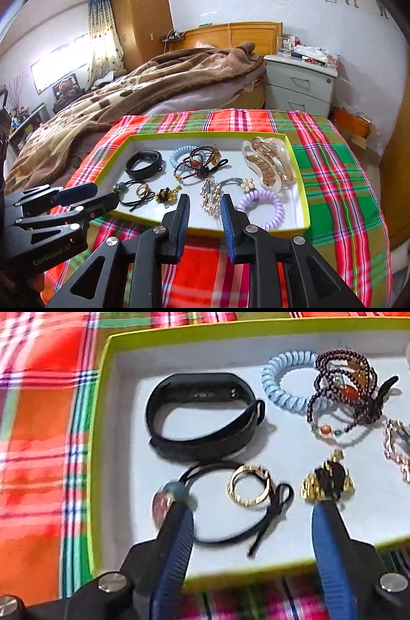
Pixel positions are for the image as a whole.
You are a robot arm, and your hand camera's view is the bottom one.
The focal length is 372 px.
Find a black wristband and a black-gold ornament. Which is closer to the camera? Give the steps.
Black wristband: pixel (202, 417), depth ~ 21.5 cm
Black-gold ornament: pixel (329, 484), depth ~ 17.8 cm
Compare the depths: 17.8 < 21.5
Answer: black-gold ornament
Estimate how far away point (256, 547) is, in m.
0.17
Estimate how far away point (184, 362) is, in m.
0.23
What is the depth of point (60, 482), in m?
0.18
